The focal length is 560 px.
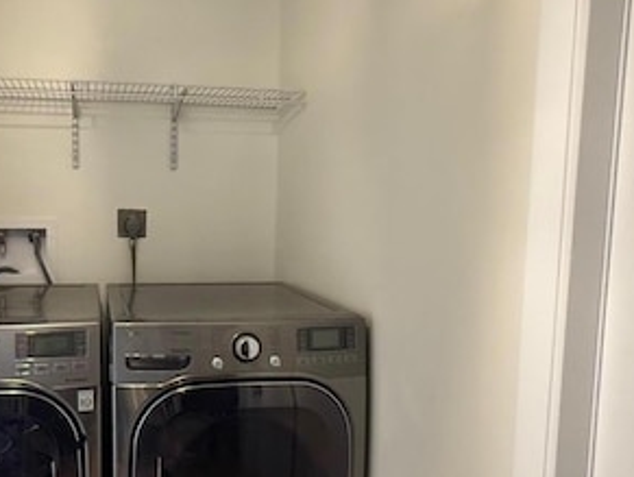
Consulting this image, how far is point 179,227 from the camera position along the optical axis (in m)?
2.08

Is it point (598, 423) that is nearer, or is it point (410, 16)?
point (598, 423)

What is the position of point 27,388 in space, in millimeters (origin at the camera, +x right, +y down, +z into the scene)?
(-667, 348, 1145)

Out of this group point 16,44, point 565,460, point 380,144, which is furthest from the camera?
point 16,44

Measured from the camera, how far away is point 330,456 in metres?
1.46

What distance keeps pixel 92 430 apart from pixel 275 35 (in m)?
1.64

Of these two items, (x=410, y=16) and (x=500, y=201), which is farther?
(x=410, y=16)

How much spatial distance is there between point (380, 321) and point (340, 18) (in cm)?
90

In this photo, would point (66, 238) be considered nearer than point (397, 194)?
No

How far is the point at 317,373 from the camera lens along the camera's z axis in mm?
1420

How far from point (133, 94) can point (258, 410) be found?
1.24m

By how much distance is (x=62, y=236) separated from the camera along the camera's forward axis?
6.19 feet

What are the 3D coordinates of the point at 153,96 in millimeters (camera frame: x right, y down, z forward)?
(-620, -526, 1996)

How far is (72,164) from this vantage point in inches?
74.5

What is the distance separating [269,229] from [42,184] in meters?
0.90

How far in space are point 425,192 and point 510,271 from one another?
0.95 feet

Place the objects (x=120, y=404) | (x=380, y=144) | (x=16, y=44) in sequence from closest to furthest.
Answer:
(x=120, y=404) → (x=380, y=144) → (x=16, y=44)

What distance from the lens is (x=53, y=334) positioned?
1.18 m

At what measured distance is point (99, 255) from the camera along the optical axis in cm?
195

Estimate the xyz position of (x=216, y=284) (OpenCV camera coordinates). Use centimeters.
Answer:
(-38, 17, 200)

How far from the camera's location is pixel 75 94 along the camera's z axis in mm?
1869

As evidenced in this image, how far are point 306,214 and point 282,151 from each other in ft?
1.19

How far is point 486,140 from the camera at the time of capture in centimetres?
115
